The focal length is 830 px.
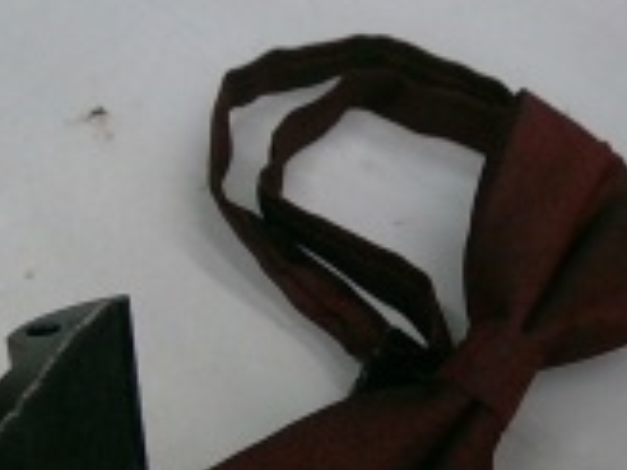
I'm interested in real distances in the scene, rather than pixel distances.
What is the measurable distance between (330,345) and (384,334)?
1.4 cm

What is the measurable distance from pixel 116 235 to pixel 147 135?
33 mm

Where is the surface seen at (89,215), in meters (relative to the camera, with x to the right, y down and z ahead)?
(-0.054, -0.004, 0.207)

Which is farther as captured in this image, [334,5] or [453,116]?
[334,5]

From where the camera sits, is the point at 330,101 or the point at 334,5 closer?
the point at 330,101

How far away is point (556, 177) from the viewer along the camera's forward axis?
165 mm

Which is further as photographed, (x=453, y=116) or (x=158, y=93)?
(x=158, y=93)

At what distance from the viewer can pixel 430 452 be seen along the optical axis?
5.46 inches

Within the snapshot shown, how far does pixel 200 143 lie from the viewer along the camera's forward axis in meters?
0.219

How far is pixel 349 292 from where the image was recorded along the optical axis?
0.181m

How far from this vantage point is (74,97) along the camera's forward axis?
23.3 cm

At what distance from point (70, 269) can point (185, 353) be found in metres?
0.037

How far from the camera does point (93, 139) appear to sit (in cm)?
22.3

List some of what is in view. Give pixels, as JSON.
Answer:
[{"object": "bow tie", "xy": [464, 426]}]

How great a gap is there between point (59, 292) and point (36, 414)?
12.3cm

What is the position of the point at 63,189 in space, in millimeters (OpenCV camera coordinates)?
(-62, -11, 213)

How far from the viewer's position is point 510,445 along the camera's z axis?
0.161m

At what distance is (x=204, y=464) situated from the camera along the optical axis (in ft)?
0.538
